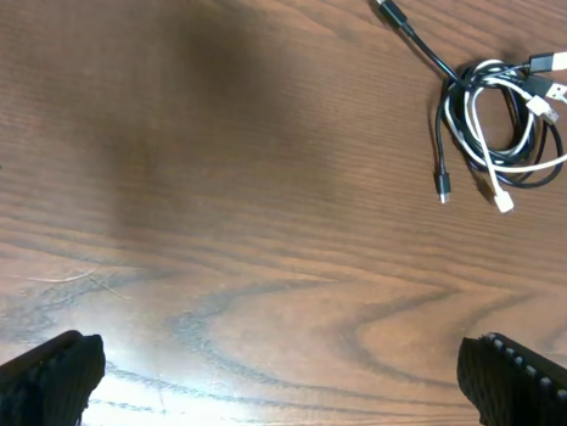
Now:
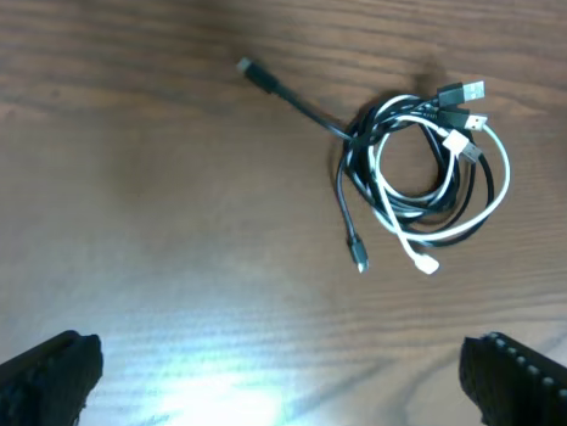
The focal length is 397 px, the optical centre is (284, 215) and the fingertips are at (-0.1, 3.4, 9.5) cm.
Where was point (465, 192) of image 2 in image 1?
[537, 152]
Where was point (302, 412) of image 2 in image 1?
[378, 316]
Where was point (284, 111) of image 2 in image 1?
[399, 49]
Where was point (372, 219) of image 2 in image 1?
[457, 159]
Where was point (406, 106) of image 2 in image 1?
[499, 68]
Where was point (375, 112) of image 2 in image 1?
[473, 68]
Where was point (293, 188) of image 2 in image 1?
[397, 116]
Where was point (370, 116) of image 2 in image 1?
[469, 70]
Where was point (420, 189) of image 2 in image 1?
[497, 145]
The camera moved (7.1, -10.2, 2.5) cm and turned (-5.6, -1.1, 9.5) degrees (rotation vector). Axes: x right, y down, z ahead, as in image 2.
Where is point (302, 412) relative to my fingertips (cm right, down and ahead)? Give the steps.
Match in image 1: (378, 316)
Lens distortion: small
Without the rotation = (378, 316) rotated by (5.6, 1.1, -9.5) degrees = (396, 259)
Shift in y = 259 − 412 = -153 px
Pixels from centre = 259 − 215 = 44 px
Depth = (focal length × move down − pixels from centre × move ahead) ÷ shift = (397 × (-10.2) − 44 × 2.5) ÷ (-153) = (-4049.4 − 110) ÷ (-153) = -4159.4 ÷ (-153) = 27.2 cm
Right of the camera = (x − centre x) × depth ÷ focal length = (302 − 284) × 27.2 ÷ 397 = 1.2 cm
Down from the camera = (y − centre y) × depth ÷ focal length = (412 − 215) × 27.2 ÷ 397 = 13.5 cm
From the fingertips = (right, down, depth) − fingertips = (1.2, 13.5, 27.2) − (-0.1, 3.4, 9.5) = (1.3, 10.1, 17.7) cm
Between the fingers? no
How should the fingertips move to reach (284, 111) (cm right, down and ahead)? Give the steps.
Match in image 1: (399, 49)
Lens distortion: small
Without the rotation = (399, 49) rotated by (5.6, 1.1, -9.5) degrees = (379, -18)
Shift in y = -18 − 111 = -129 px
Pixels from centre = -18 − 215 = -233 px
Depth = (focal length × move down − pixels from centre × move ahead) ÷ shift = (397 × (-10.2) − (-233) × 2.5) ÷ (-129) = (-4049.4 − (-582.5)) ÷ (-129) = -3466.9 ÷ (-129) = 26.9 cm
Right of the camera = (x − centre x) × depth ÷ focal length = (284 − 284) × 26.9 ÷ 397 = 0.0 cm
Down from the camera = (y − centre y) × depth ÷ focal length = (111 − 215) × 26.9 ÷ 397 = -7.0 cm
From the fingertips = (right, down, depth) − fingertips = (0.0, -7.0, 26.9) − (-0.1, 3.4, 9.5) = (0.1, -10.4, 17.4) cm
Between the fingers? no
